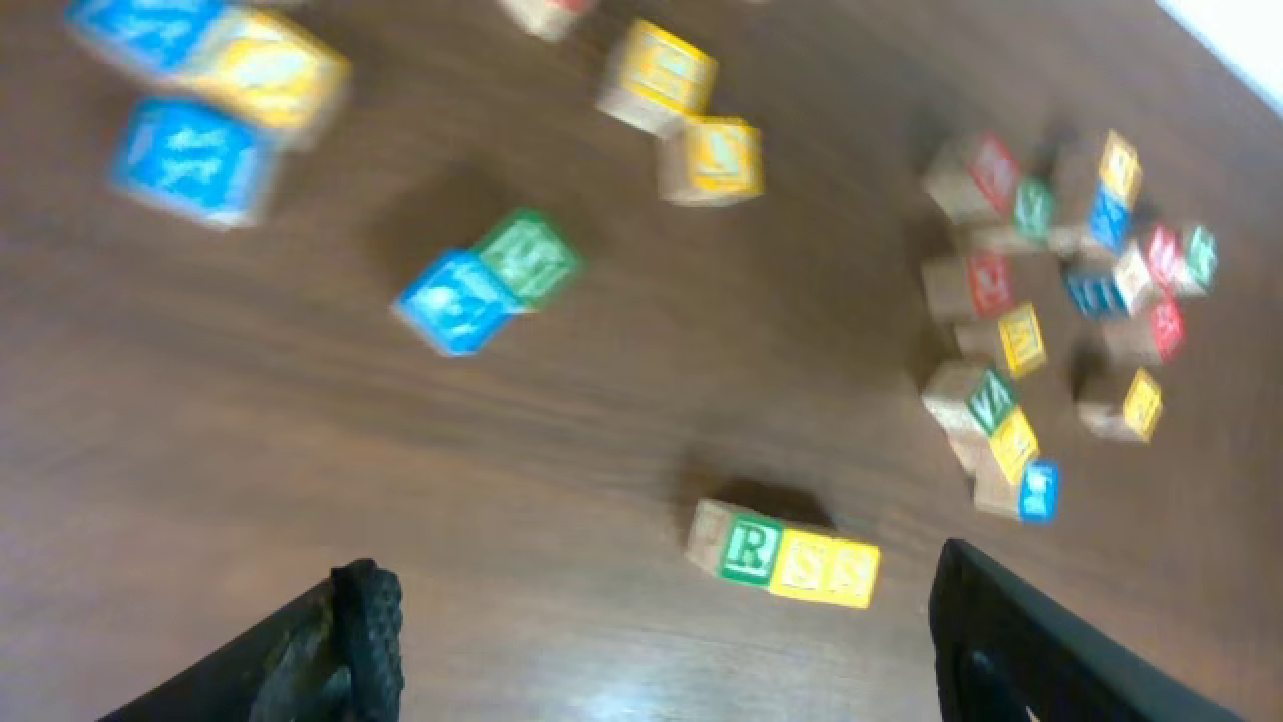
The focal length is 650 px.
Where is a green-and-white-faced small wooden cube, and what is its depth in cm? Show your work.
Location: (528, 253)
Endpoints: (503, 280), (559, 235)
Size in pixels = √((559 − 503)² + (280 − 235)²) = 72 px
Actual size ≈ 2.9 cm
Distance from the camera = focal length × actual size / size in pixels = 650 × 2.9 / 72 = 26.2 cm
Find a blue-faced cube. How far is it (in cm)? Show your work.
Location: (197, 157)
Endpoints: (177, 211), (218, 111)
Size in pixels = √((218 − 177)² + (211 − 111)²) = 108 px
Actual size ≈ 3.6 cm
Distance from the camera = focal length × actual size / size in pixels = 650 × 3.6 / 108 = 21.7 cm
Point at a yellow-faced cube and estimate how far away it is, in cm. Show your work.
Location: (265, 71)
Endpoints: (209, 39), (335, 106)
Size in pixels = √((335 − 209)² + (106 − 39)²) = 143 px
Actual size ≈ 4.7 cm
Distance from the camera = focal length × actual size / size in pixels = 650 × 4.7 / 143 = 21.4 cm
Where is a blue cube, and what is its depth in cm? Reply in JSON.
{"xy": [149, 33], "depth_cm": 20.3}
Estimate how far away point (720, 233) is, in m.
0.322
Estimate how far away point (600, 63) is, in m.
0.295
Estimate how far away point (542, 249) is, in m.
0.254
